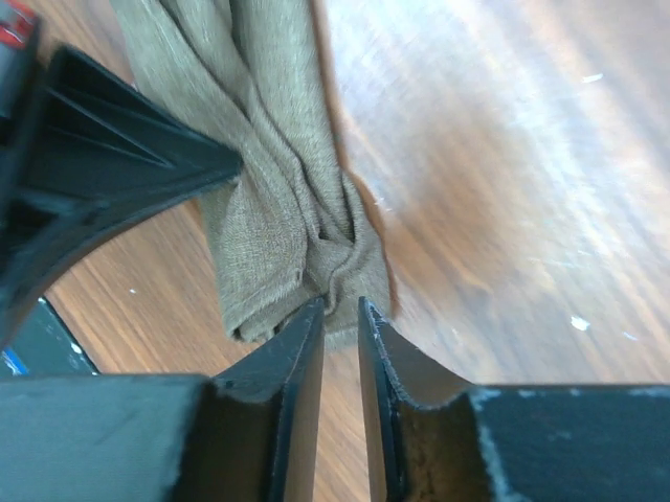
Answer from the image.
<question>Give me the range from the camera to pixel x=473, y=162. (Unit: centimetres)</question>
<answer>approximately 18.2 cm</answer>
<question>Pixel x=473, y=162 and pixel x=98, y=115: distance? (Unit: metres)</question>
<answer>approximately 0.154 m</answer>
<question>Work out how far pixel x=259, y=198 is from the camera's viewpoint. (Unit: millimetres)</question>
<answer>approximately 195 mm</answer>
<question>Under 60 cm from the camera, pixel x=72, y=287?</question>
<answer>yep</answer>
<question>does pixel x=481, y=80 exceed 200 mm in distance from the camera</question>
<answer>nope</answer>
